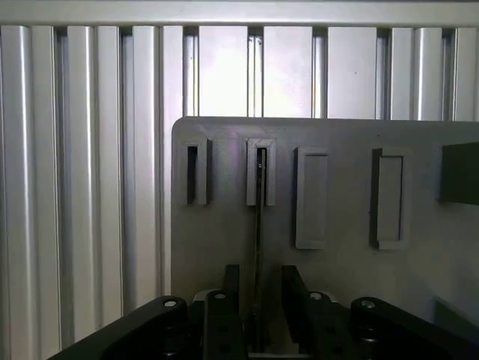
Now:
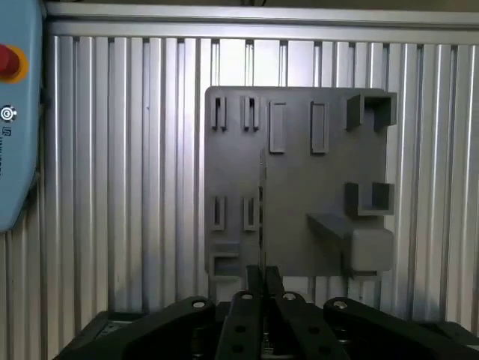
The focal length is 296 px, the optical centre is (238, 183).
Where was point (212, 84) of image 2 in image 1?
[186, 110]
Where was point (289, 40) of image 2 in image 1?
[329, 27]
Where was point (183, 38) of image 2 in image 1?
[131, 26]
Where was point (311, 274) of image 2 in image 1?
out of view
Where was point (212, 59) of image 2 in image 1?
[185, 62]
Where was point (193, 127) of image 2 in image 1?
[150, 194]
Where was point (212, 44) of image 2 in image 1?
[186, 36]
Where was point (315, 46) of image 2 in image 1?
[378, 36]
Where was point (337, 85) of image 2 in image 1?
[421, 113]
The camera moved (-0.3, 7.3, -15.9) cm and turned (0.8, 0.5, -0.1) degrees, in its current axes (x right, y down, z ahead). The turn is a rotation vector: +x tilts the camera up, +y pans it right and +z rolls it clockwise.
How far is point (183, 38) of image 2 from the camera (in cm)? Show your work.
Same point in image 1: (131, 26)
Lens distortion: small
With the camera's turn undone = (131, 26) rotated by (-0.8, -0.5, 0.1) degrees = (129, 31)
Disparity in x = 129 − 183 = -54 px
Pixels from centre = 129 − 238 = -109 px
Depth = (focal length × move right − pixels from centre × move ahead) ÷ disparity = (296 × (-0.3) − (-109) × (-15.9)) ÷ (-54) = (-88.8 − 1733.1) ÷ (-54) = -1821.9 ÷ (-54) = 33.7 cm
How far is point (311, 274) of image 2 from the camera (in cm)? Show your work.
Same point in image 1: out of view, so can't triangulate
Depth by eye ≈ 34.2 cm
